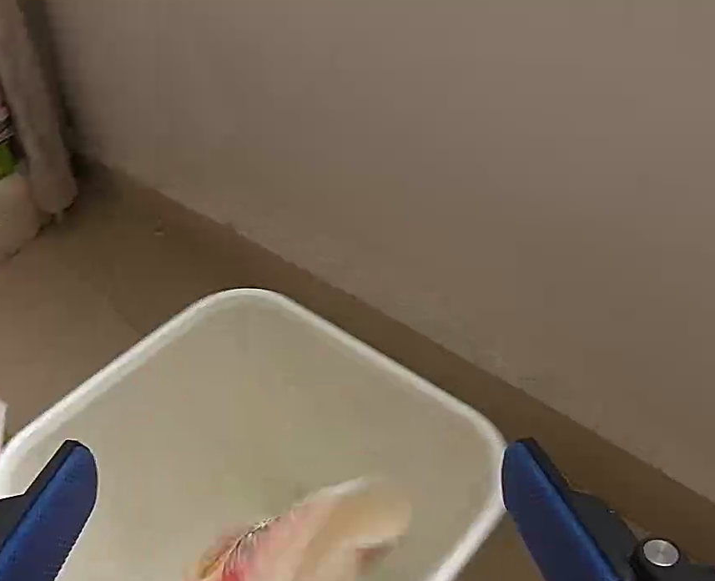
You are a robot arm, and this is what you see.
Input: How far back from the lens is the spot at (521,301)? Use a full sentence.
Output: The camera sees the spot at (521,301) at a depth of 42.1 centimeters.
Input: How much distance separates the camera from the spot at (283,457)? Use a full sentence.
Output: The depth at the spot at (283,457) is 40.8 centimeters.
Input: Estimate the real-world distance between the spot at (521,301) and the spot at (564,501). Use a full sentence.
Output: In the real scene, the spot at (521,301) and the spot at (564,501) are separated by 35.4 centimeters, point to point.
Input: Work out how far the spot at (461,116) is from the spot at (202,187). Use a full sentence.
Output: The Euclidean distance from the spot at (461,116) to the spot at (202,187) measures 44.2 centimeters.
